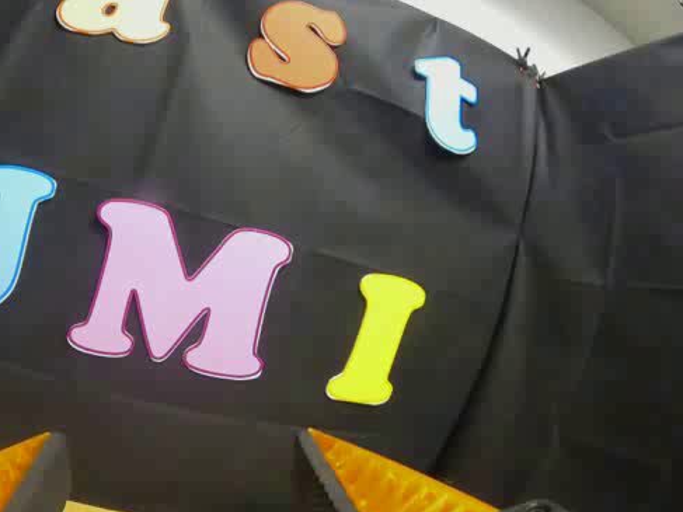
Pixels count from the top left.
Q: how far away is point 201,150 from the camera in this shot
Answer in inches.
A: 30.7
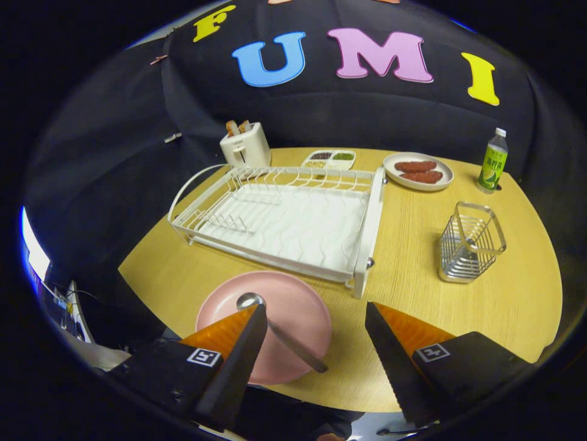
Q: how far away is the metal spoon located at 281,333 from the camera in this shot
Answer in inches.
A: 9.0
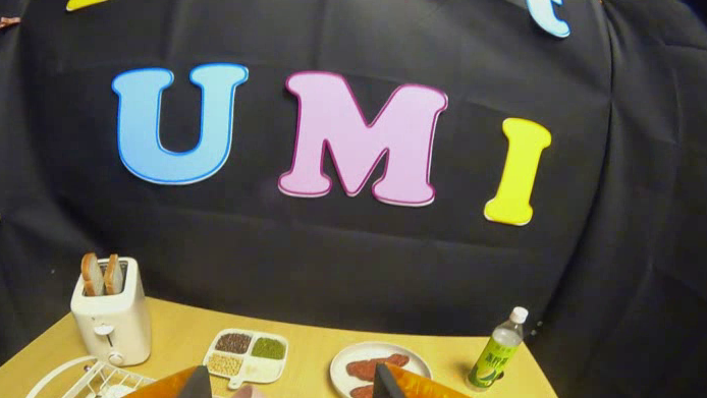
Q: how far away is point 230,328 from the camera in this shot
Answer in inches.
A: 24.9
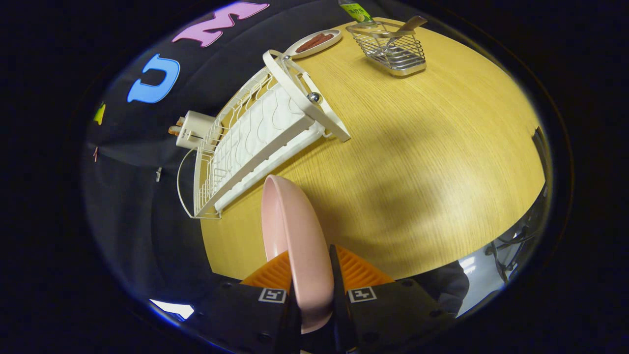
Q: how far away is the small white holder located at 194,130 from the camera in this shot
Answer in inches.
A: 15.5
